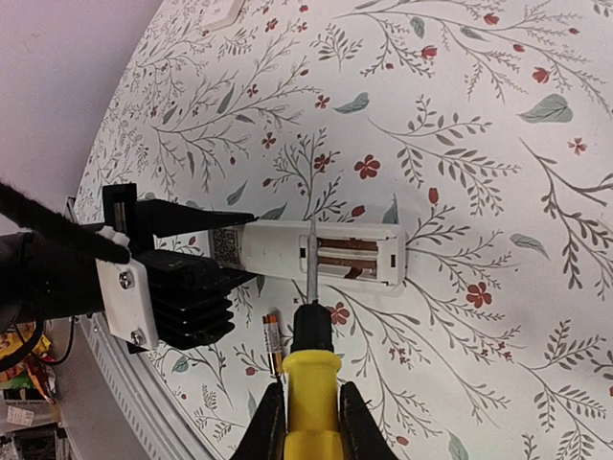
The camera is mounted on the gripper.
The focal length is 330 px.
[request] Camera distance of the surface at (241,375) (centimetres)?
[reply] Somewhere near 24.0 centimetres.
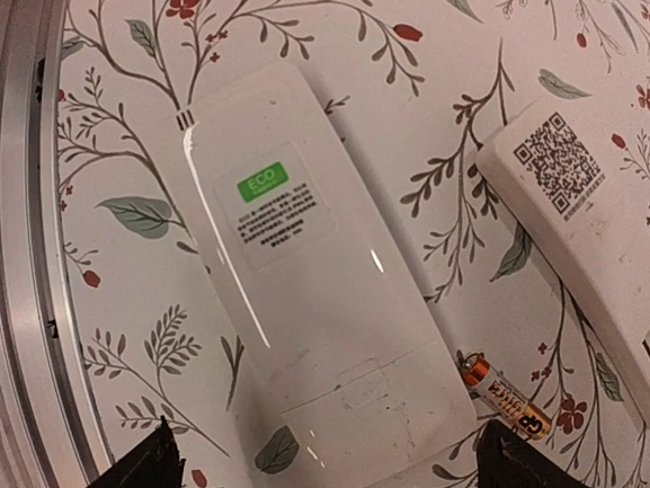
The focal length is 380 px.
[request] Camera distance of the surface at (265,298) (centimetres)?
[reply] Somewhere near 11.1 centimetres.
